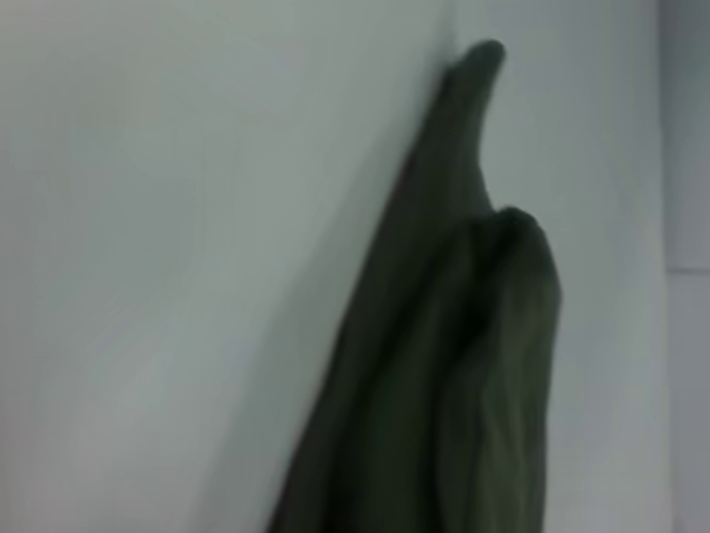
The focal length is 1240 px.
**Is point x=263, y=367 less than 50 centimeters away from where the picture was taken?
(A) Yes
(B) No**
A

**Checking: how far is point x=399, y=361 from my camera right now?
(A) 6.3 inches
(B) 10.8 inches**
B

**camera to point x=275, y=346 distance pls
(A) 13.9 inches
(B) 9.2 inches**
B

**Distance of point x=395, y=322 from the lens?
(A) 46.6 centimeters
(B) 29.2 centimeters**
B

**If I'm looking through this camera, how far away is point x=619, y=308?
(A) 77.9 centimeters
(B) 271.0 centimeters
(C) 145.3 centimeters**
A

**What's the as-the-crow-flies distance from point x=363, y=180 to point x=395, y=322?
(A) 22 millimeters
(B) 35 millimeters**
B

